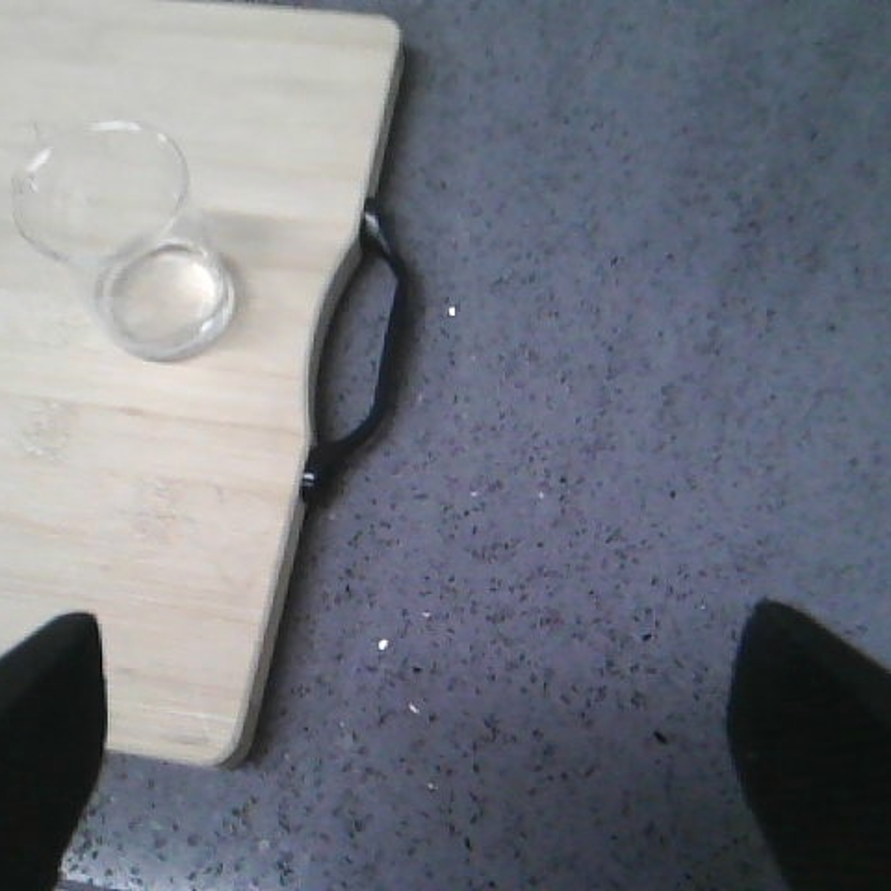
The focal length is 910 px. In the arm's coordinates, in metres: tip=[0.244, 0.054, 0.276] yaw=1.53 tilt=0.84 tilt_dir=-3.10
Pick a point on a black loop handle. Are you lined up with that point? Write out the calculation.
Black loop handle: at (327, 455)
Where the gripper would land, going straight down: (487, 794)
Error right in the image ≈ -0.044 m
Error up in the image ≈ 0.100 m
Image right, in the arm's axes = (cos(yaw), sin(yaw)) = (cos(1.53), sin(1.53)) = (0.041, 0.999)
Image up, in the arm's axes = (-sin(yaw), cos(yaw)) = (-0.999, 0.041)
Move = error right × image right + error up × image up = -0.044 × (0.041, 0.999) + 0.100 × (-0.999, 0.041) = (-0.102, -0.040) m
Goal = tip + move = (0.244, 0.054) + (-0.102, -0.040) = (0.142, 0.014) m
Length of the move = √((-0.102)² + (-0.040)²) = 0.110 m
Lined up (within 0.02 m)? 0.110 ≥ 0.02, so no
